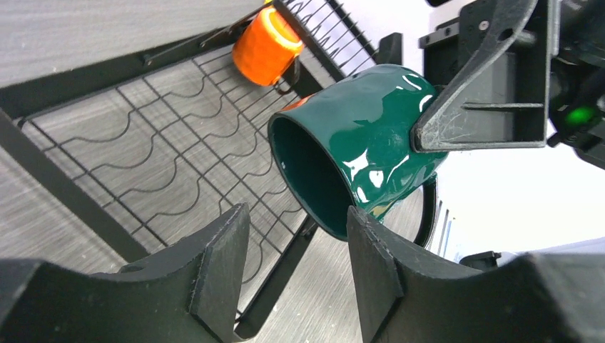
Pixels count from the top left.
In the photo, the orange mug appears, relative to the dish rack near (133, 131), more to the right.
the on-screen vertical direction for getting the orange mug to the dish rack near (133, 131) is down
